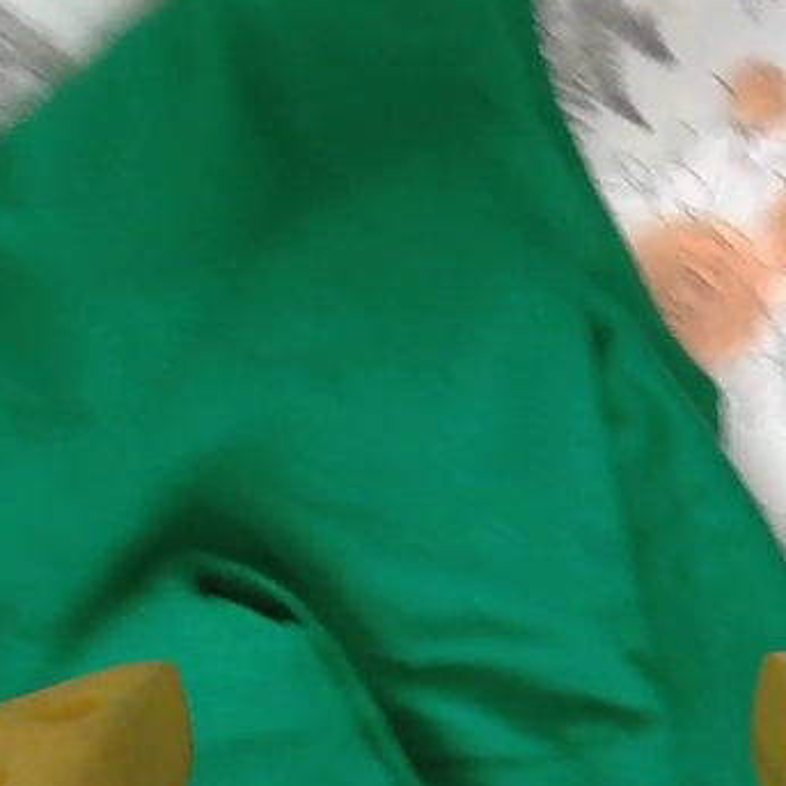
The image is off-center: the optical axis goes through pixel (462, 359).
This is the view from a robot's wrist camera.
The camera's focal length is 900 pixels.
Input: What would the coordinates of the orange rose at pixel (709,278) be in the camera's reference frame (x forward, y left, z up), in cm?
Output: (23.3, -6.4, 2.1)
